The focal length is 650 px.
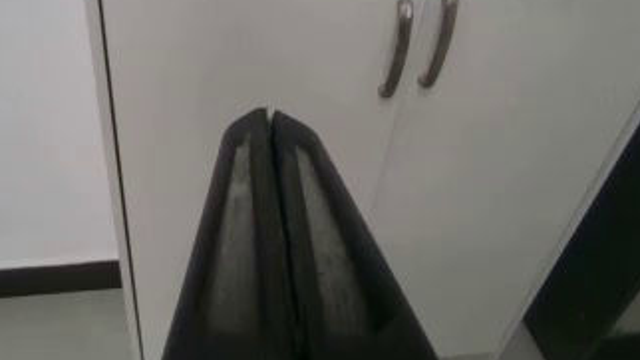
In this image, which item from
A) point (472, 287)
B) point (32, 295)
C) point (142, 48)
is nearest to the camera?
point (142, 48)

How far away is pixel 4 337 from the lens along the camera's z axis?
1026mm

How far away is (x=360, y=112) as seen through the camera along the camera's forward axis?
1.913 feet

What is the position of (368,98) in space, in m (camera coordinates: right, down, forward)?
(0.040, -0.071, 0.574)

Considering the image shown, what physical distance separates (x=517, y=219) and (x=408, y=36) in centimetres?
34.0

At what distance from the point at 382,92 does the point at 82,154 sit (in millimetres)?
528

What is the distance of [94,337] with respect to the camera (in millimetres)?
1054

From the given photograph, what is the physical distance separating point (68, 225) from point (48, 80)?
288 millimetres

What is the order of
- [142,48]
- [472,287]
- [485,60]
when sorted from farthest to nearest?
[472,287] → [485,60] → [142,48]

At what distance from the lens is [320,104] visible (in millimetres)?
564

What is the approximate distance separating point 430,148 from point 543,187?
16.9cm

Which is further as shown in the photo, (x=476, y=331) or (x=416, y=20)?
(x=476, y=331)

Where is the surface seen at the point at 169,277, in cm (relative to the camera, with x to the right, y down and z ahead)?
(-16.0, 10.3, 68.0)

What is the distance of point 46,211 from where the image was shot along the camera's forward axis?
3.188ft

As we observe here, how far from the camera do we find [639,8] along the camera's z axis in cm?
59.9

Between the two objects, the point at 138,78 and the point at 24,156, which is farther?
the point at 24,156

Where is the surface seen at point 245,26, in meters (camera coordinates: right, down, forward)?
(-0.057, -0.116, 0.487)

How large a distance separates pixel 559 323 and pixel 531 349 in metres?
0.087

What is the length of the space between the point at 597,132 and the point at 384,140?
0.234m

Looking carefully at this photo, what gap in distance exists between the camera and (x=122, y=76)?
48.3 cm

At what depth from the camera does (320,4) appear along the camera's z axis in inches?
19.43

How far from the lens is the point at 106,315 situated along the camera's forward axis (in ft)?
3.558

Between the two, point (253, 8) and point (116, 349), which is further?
point (116, 349)
